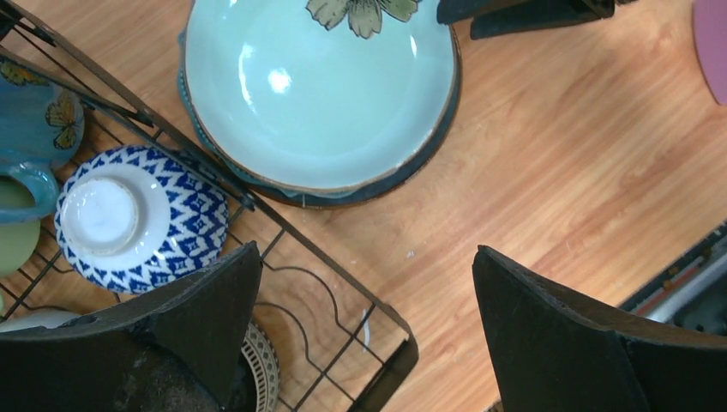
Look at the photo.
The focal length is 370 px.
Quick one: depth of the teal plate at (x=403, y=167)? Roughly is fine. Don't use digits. twenty-seven centimetres
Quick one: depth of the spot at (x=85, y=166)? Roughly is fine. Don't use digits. twenty-four centimetres
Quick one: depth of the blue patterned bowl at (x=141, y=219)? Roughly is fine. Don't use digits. twenty-three centimetres
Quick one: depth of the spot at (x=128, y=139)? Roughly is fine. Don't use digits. thirty-one centimetres
